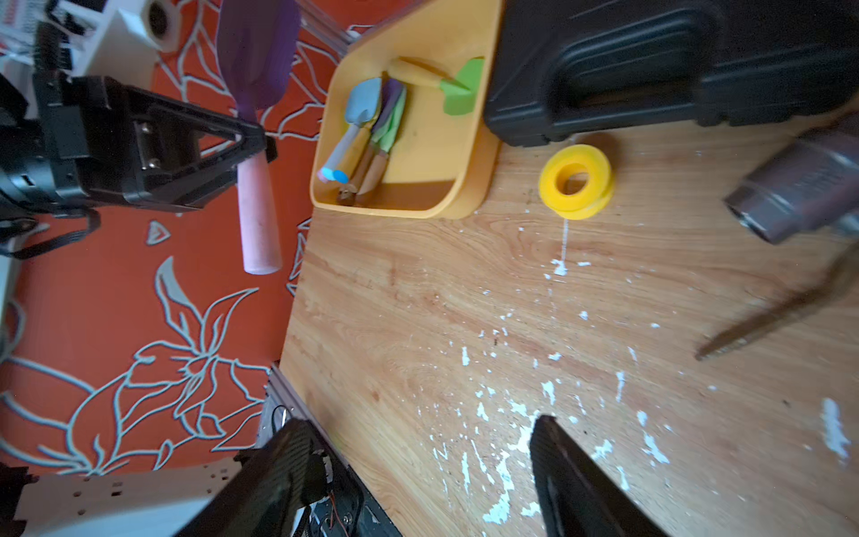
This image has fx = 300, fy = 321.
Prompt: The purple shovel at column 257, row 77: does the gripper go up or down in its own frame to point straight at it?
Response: up

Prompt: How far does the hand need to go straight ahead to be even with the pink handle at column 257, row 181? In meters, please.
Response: 0.177 meters

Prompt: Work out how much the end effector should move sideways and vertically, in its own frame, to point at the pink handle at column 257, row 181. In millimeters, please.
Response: left 131 millimeters and up 34 millimeters

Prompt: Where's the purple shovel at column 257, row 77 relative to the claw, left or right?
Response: left

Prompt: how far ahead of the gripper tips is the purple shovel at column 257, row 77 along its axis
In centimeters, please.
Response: 21.2 centimeters

